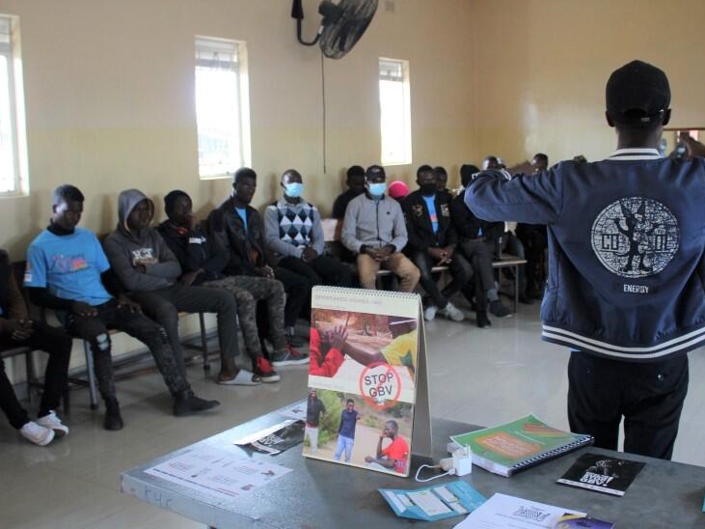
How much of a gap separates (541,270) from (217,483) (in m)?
6.77

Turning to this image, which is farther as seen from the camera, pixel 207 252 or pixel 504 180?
pixel 207 252

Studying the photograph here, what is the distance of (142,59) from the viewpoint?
586cm

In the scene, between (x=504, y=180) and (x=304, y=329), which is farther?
(x=304, y=329)

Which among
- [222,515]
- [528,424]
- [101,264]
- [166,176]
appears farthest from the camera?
[166,176]

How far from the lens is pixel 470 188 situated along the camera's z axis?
84.1 inches

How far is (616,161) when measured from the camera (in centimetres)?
197

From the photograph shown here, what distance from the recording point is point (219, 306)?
537 centimetres

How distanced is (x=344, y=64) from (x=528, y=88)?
9.03 ft

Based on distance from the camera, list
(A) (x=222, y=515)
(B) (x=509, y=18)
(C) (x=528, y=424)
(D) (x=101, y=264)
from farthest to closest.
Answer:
(B) (x=509, y=18) > (D) (x=101, y=264) > (C) (x=528, y=424) > (A) (x=222, y=515)

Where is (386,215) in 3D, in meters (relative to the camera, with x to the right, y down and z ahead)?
(0.28, -0.40, 6.98)

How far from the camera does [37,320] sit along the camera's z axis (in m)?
5.01

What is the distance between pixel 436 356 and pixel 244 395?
149 centimetres

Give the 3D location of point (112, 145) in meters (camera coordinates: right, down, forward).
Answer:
(-1.58, -0.79, 5.69)

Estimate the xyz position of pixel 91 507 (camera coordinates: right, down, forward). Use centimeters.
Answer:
(-108, 101, 357)

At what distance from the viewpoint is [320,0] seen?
24.0 ft

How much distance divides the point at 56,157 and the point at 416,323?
4.13 metres

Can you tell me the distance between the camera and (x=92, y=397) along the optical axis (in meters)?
4.90

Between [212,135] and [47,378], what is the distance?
2.62 metres

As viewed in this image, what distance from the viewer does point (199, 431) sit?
4.48 meters

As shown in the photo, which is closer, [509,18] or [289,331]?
[289,331]

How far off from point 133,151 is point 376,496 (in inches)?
179

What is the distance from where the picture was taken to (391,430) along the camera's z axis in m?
1.84
